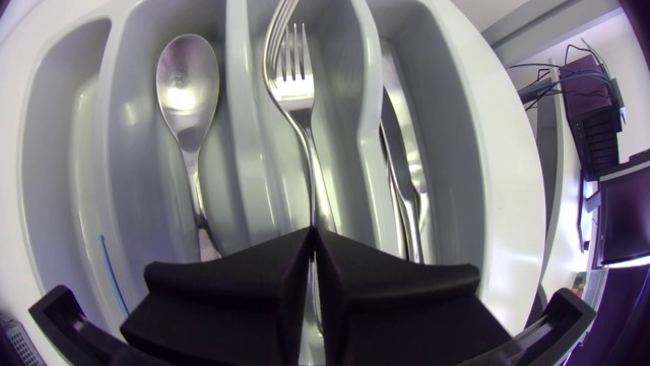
### Please determine whether the organizer seen at x=236, y=102 is closer to the camera than the fork seen at x=289, y=70. (yes/no)
yes

### quick q: pixel x=313, y=39 under 2 inches from the cam? (yes/no)
no

### From the camera, how far is the stowed spoon seen at x=188, y=75, in inches? Reply in plain English.
4.2 inches, roughly.

### From the camera, how far is pixel x=141, y=259, in inches? Reply in plain English.
Around 4.2 inches.

